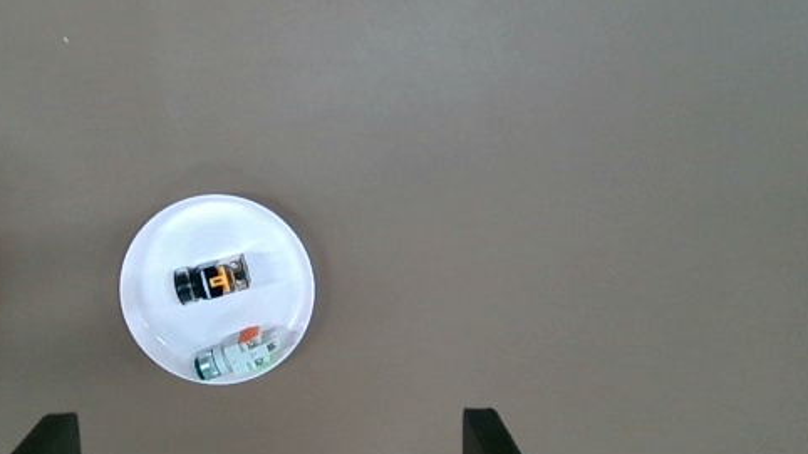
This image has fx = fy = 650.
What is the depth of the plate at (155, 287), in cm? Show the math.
Actual span ≈ 18.4 cm
Edges: (148, 221), (286, 358)
Span in pixels = sqrt((286 - 148)^2 + (358 - 221)^2) = 194 px
Distance = focal length * actual span / span in pixels = 650 * 18.4 / 194 = 61.6 cm
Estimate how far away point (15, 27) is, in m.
0.607
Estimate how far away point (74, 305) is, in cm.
63.3
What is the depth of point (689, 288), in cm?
63.5
